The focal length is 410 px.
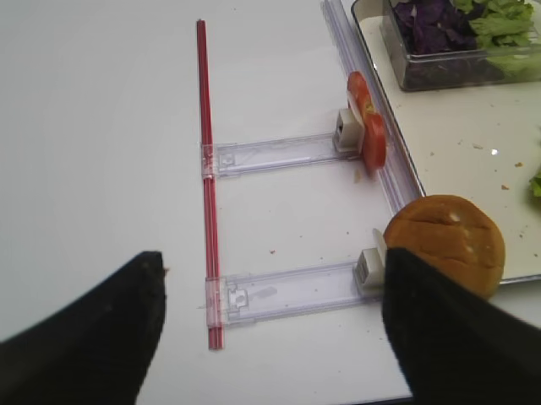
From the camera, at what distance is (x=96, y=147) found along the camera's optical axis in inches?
16.72

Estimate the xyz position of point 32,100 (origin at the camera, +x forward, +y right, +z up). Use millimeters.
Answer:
(466, -266, 91)

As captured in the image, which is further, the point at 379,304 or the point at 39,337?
the point at 379,304

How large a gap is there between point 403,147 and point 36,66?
43.1 centimetres

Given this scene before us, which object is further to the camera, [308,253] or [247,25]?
[247,25]

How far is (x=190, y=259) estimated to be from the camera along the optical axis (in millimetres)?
352

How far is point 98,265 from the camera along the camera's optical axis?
0.353 meters

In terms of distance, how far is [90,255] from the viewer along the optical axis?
0.358 m

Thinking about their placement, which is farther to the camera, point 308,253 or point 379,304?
point 308,253

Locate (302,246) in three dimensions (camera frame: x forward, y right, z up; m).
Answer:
(0.353, 0.026, -0.055)

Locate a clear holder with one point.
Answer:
(270, 153)

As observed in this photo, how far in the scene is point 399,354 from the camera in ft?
0.356

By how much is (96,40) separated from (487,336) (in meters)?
0.556

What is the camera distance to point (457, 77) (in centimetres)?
43.0

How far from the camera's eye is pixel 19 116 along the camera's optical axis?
452 millimetres

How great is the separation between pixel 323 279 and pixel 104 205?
21.1 cm

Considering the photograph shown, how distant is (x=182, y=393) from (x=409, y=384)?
9.35 inches

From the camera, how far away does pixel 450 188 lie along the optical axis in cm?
37.6
